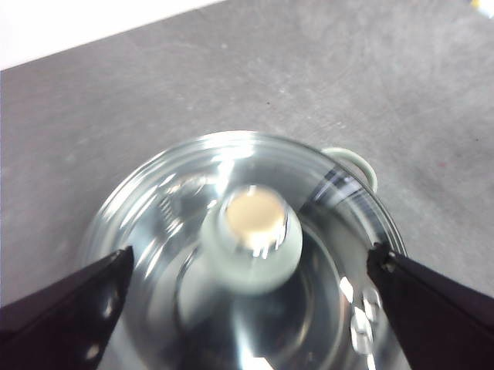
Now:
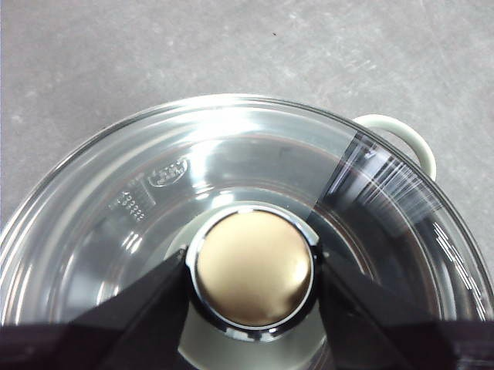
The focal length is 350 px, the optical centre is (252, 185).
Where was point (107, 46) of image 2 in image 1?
[142, 109]
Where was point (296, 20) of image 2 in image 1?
[284, 94]
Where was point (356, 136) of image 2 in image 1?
[324, 161]
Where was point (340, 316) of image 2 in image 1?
on the gripper
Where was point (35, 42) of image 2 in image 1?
[86, 106]
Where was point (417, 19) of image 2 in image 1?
[376, 94]
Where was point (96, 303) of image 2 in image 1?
[142, 265]
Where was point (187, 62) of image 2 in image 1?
[202, 121]
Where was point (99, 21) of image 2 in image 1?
[136, 92]
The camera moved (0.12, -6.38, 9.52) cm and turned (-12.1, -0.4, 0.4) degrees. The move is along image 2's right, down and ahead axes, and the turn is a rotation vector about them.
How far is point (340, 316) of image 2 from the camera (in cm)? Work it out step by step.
Match in image 1: it moves with the camera, so can't triangulate
Depth by eye ≈ 9.7 cm
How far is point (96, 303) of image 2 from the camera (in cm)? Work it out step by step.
Match in image 1: (142, 265)
Lens distortion: small
Without the rotation = (142, 265) rotated by (12.1, 0.4, -0.4) degrees = (148, 190)
Disparity in y = 190 - 303 = -113 px
Pixels from centre = 190 - 185 = 5 px
Depth = (focal length × move down - pixels from centre × move ahead) / disparity = (350 × (-6.38) - 5 × 9.52) / (-113) = (-2233 - 47.6) / (-113) = -2280.6 / (-113) = 20.2 cm
